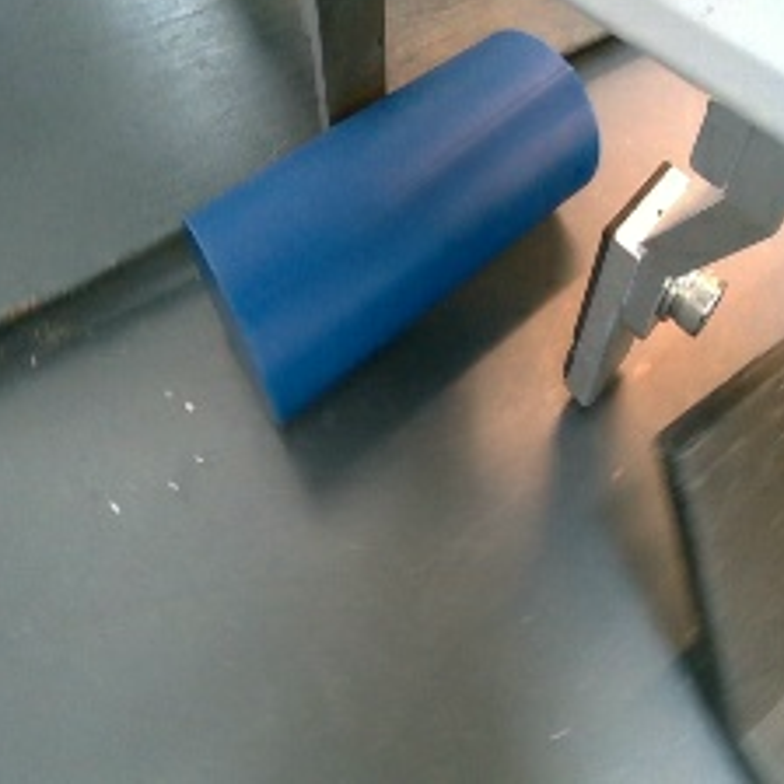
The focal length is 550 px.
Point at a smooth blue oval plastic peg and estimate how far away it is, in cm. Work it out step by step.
Pixel: (320, 260)
Endpoints: (228, 323), (586, 103)
Size in the image = √((586 − 228)² + (323 − 103)²) = 420 px
True size ≈ 9.8 cm
Depth = focal length × true size ÷ size in the image = 550 × 9.8 ÷ 420 = 12.8 cm
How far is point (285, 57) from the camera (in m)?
0.169
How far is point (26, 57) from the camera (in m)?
0.149
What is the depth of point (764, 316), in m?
0.145
